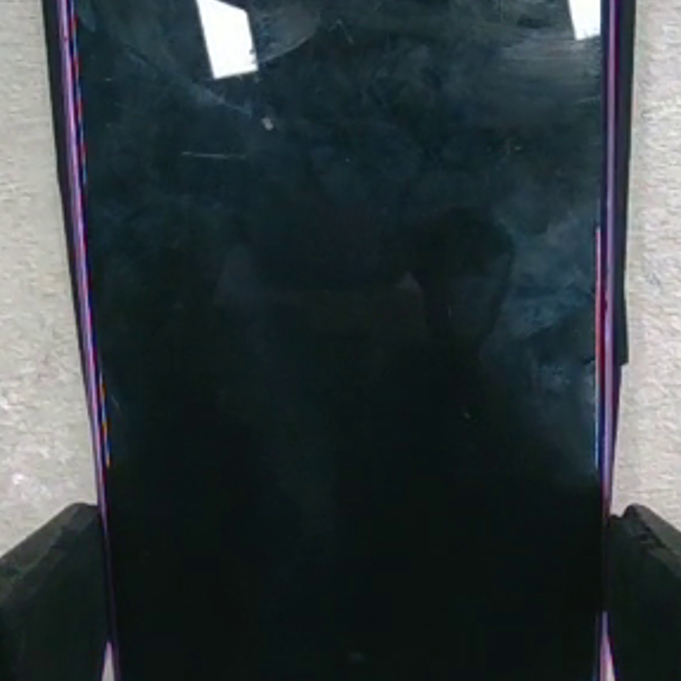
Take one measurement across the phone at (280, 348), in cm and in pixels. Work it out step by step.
Real size ≈ 7.4 cm
Opposite edges: (81, 348), (625, 348)
Apparent size = 625 - 81 = 544 px
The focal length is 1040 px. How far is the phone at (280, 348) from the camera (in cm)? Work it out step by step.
Depth = focal length * real size / apparent size = 1040 * 7.4 / 544 = 14.1 cm
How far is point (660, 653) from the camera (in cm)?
11.9
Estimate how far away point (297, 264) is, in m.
0.136
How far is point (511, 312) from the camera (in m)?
0.140
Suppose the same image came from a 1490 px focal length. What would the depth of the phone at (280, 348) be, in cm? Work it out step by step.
Depth = focal length * real size / apparent size = 1490 * 7.4 / 544 = 20.3 cm
